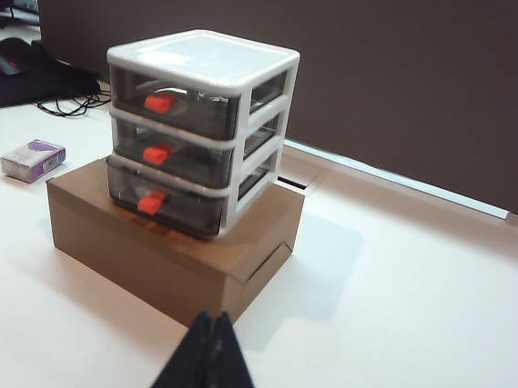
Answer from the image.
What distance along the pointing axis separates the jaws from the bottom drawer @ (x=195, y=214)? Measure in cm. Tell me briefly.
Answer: The approach-axis offset between the TCP and the bottom drawer @ (x=195, y=214) is 24.2 centimetres.
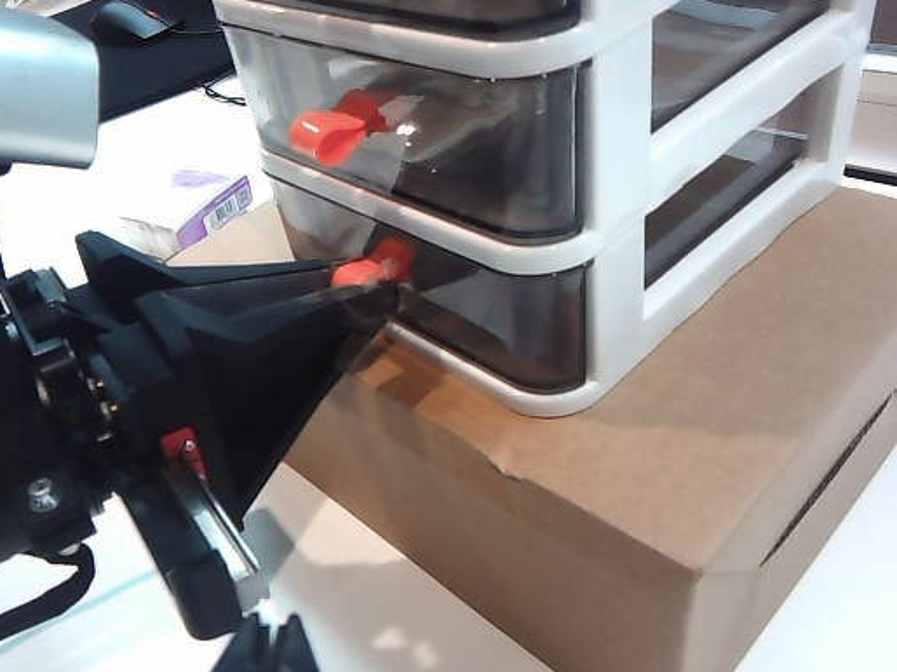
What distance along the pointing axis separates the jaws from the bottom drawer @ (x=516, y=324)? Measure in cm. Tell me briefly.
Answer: The approach-axis offset between the TCP and the bottom drawer @ (x=516, y=324) is 11.9 centimetres.
